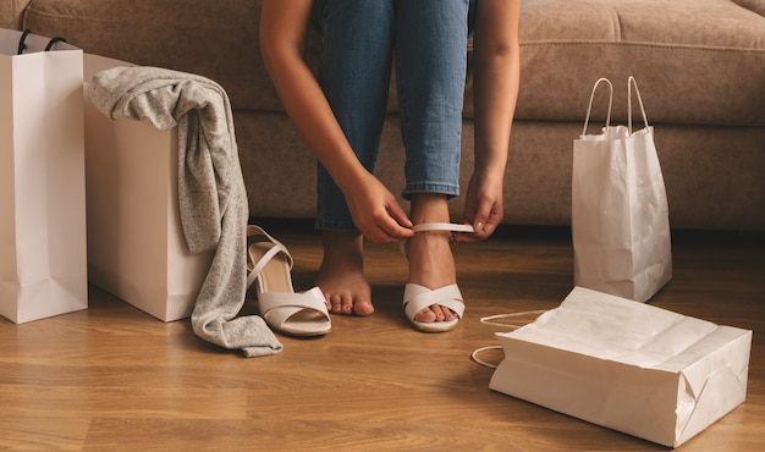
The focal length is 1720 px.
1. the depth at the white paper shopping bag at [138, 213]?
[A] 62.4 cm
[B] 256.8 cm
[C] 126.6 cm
B
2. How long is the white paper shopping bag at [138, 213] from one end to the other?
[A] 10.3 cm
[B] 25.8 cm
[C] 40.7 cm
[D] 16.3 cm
C
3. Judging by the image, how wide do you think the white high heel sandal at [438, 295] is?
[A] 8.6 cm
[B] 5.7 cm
A
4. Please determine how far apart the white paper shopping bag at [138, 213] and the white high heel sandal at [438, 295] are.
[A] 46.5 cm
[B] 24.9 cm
A
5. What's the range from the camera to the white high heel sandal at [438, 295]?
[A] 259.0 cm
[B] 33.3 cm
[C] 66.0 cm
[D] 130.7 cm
A
